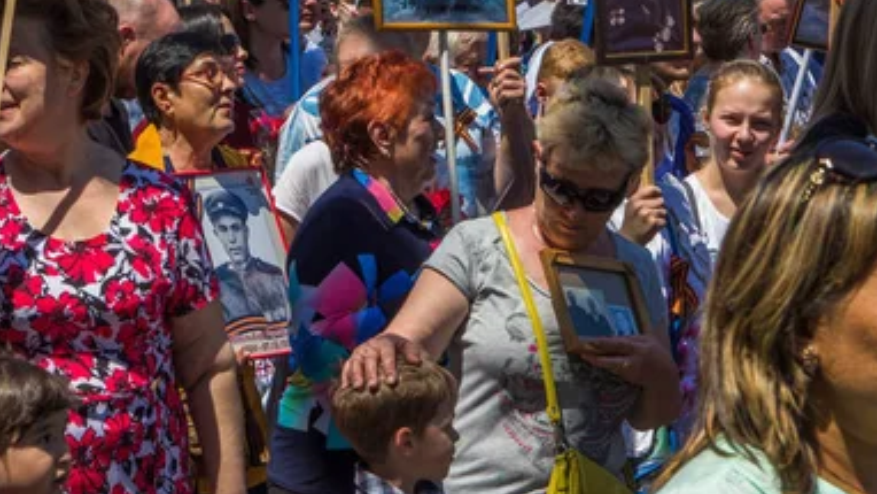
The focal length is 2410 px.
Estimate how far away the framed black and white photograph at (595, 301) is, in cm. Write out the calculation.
Endpoints: (550, 248), (579, 352)
Real size: about 22.7 cm
Size in pixels = sqrt((579 - 550)^2 + (352 - 248)^2) = 108 px
Distance = focal length * real size / size in pixels = 2410 * 22.7 / 108 = 506.5 cm
